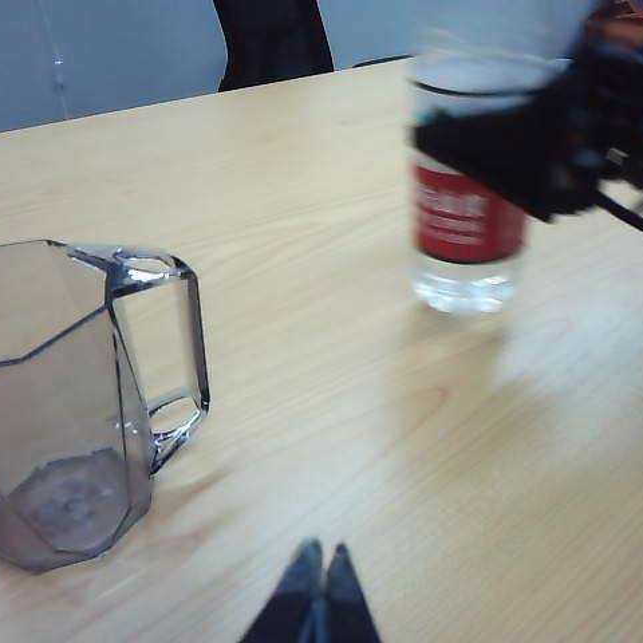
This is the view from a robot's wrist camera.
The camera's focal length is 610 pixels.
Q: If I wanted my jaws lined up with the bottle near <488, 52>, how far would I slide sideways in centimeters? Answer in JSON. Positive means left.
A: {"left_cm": -5.1}
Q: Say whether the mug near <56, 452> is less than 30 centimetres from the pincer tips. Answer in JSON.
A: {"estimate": true}
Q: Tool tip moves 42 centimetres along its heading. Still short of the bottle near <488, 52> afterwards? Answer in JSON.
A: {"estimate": false}
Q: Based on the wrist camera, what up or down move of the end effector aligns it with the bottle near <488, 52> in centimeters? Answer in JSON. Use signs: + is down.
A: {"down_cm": -5.4}
